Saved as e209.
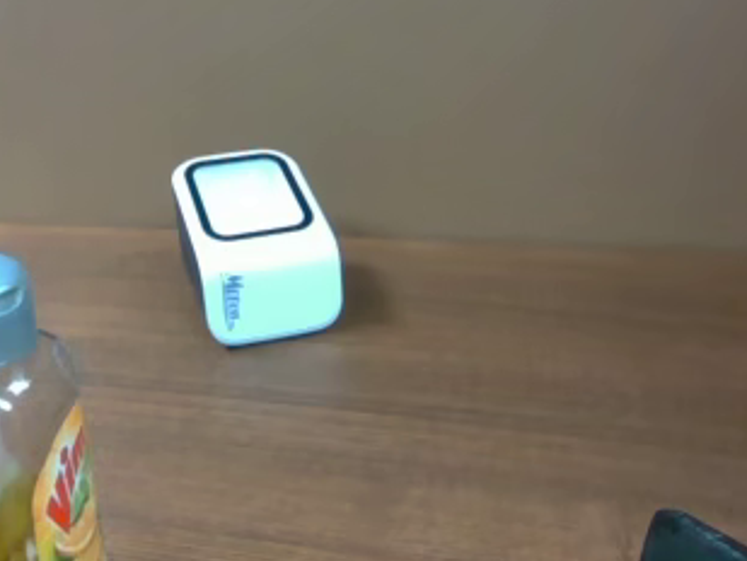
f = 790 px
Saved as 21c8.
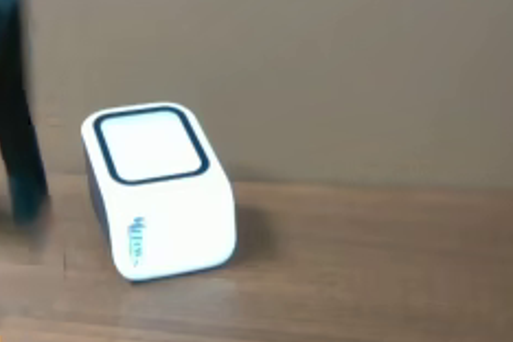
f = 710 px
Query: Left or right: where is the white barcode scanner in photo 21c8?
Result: Left
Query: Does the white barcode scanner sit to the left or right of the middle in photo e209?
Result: Left
